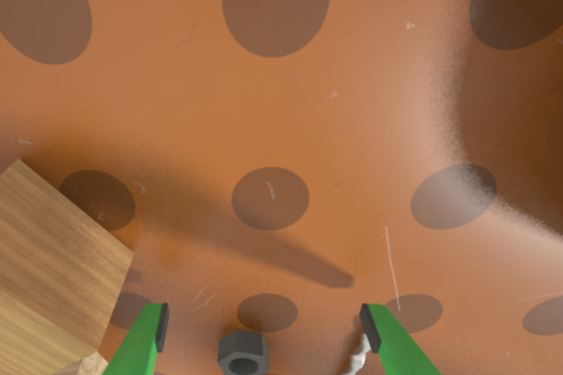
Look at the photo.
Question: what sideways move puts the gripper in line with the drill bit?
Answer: About 1.6 inches right, I think.

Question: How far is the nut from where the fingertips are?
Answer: Looks like 1.1 inches.

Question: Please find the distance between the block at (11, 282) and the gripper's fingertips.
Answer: Close to 3.1 inches.

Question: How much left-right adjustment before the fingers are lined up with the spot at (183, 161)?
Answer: Close to 1.0 inches left.

